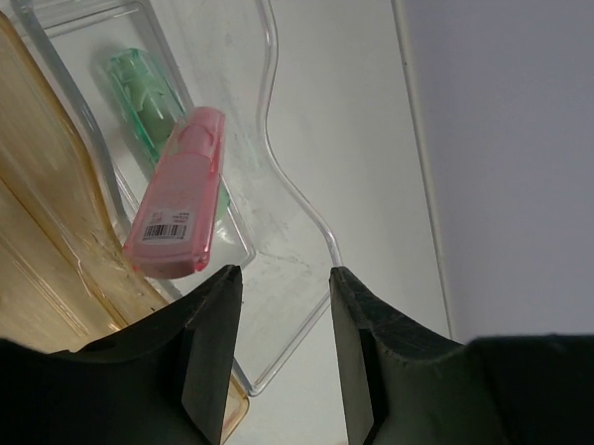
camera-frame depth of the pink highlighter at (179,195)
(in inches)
Along the camera's viewing axis, the pink highlighter at (179,195) is 4.7 in out.

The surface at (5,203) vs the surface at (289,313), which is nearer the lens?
Looking at the surface at (5,203) and the surface at (289,313), the camera sits closer to the surface at (5,203).

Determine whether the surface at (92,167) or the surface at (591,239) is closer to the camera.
Of the surface at (92,167) and the surface at (591,239), the one in front from the camera's view is the surface at (92,167).

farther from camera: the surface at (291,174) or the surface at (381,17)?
Between the surface at (381,17) and the surface at (291,174), the one that lies farther from the camera is the surface at (381,17).

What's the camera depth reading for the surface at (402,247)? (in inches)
The surface at (402,247) has a depth from the camera of 16.4 in.

